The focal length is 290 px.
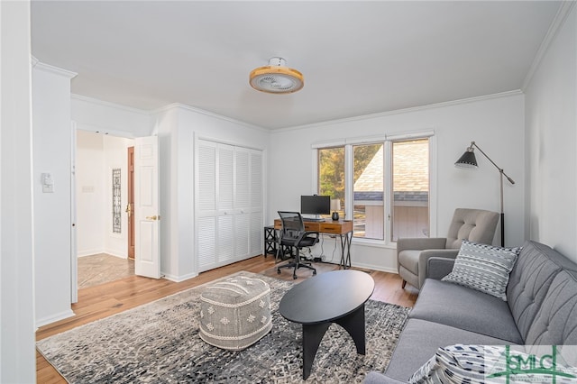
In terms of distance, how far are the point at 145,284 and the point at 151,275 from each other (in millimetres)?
236

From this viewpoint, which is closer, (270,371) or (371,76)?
(270,371)

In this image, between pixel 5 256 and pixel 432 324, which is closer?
pixel 5 256

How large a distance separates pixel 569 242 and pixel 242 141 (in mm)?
4296

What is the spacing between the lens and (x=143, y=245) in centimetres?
414

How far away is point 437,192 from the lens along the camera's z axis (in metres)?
4.01

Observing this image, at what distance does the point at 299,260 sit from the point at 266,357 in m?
2.77

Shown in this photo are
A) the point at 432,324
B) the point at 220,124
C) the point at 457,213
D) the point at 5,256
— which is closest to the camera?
the point at 5,256

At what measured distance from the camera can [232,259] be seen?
487 centimetres

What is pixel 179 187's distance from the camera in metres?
4.01

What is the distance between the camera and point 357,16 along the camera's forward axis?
6.52ft

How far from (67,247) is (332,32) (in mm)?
3305

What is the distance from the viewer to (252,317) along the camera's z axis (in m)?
2.36

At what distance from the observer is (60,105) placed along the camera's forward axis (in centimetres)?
291

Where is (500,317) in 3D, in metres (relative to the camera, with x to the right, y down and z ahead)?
(1.36, 0.81, 1.83)

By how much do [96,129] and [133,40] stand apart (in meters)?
1.91

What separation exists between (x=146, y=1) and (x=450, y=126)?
3.77 metres

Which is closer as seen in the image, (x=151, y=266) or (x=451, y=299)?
(x=451, y=299)

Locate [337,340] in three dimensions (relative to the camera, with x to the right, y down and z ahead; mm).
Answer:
(410, 1237, 2383)

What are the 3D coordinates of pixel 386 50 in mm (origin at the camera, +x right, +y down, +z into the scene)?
(837, -1216, 2445)

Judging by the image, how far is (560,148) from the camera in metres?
2.07

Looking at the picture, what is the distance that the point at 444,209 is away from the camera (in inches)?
156

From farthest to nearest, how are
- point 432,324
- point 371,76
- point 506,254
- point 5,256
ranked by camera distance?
point 371,76, point 506,254, point 432,324, point 5,256
